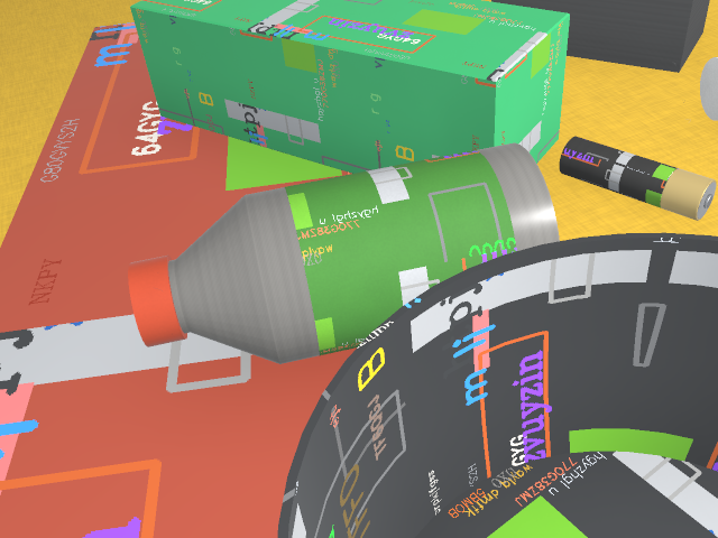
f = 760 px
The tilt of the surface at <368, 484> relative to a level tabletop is 86 deg.
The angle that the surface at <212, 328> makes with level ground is 84 deg.
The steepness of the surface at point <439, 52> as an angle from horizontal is 0 deg.
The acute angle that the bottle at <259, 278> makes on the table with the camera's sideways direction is 12 deg.
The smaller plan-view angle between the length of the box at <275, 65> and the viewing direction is 51 deg.
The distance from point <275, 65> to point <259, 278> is 6.2 inches.
